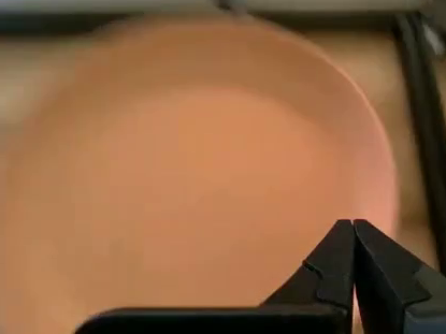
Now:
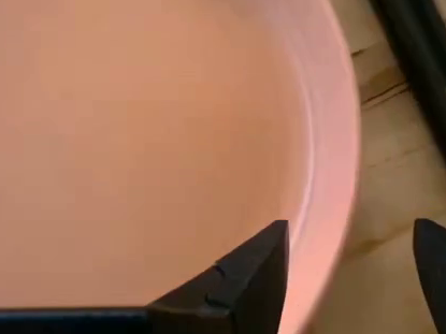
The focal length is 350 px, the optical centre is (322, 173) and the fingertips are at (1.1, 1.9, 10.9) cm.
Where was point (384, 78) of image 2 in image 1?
[415, 219]
